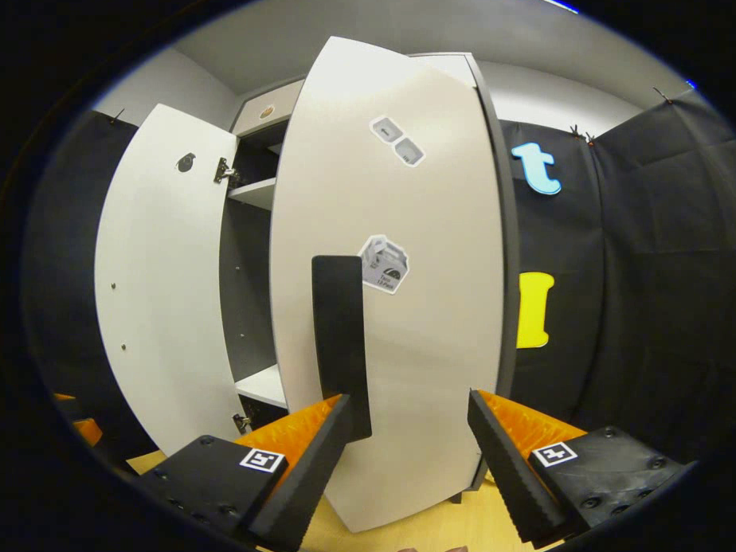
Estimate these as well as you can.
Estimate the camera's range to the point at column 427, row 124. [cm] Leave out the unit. 26.7
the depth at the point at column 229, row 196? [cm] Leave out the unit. 46.2
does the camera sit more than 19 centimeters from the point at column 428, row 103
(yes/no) Yes
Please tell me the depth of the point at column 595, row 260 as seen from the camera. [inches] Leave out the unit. 28.0
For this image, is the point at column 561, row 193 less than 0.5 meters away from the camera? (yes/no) No
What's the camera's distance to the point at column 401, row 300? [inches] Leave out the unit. 10.5
